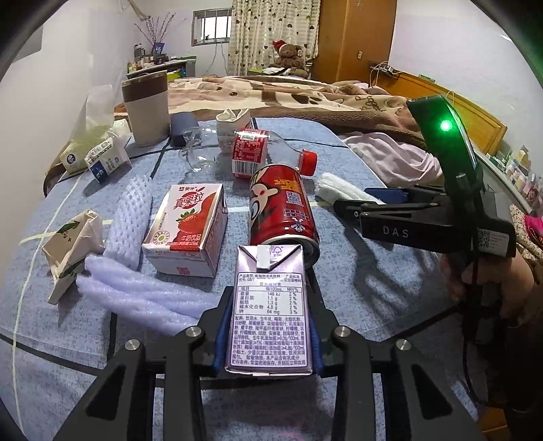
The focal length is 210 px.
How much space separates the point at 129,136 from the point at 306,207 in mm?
393

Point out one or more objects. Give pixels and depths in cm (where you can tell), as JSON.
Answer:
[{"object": "strawberry milk carton", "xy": [188, 227], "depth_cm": 14.0}, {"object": "purple drink carton", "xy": [270, 305], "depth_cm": 9.2}, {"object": "blue-clothed counter", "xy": [373, 271], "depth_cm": 16.5}, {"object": "crumpled paper wrapper", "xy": [73, 248]}, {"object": "brown-and-cream tumbler", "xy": [146, 105], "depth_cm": 24.8}, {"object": "paper cup", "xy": [234, 126], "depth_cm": 20.9}]

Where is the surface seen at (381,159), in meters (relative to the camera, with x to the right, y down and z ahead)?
(0.351, -0.243, 0.549)

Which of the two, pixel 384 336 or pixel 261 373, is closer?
pixel 261 373

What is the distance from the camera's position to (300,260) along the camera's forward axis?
10.9 centimetres

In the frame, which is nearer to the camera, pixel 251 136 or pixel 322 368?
pixel 322 368

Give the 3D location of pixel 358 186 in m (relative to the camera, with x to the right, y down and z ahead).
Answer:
(0.114, -0.066, 0.245)

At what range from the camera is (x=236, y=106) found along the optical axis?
24.24 inches

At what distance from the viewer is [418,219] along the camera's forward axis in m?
0.105

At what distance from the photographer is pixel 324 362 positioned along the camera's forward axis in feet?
0.214

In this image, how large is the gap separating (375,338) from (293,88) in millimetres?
1133

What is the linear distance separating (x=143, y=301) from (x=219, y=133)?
184 millimetres

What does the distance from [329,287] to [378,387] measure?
0.088 metres

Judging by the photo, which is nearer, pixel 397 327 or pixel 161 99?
pixel 397 327

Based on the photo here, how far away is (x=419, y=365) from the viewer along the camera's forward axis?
5.0 centimetres

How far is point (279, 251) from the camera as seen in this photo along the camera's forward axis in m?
0.112

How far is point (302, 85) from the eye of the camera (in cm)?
105.5

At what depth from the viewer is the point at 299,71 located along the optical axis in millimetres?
1789
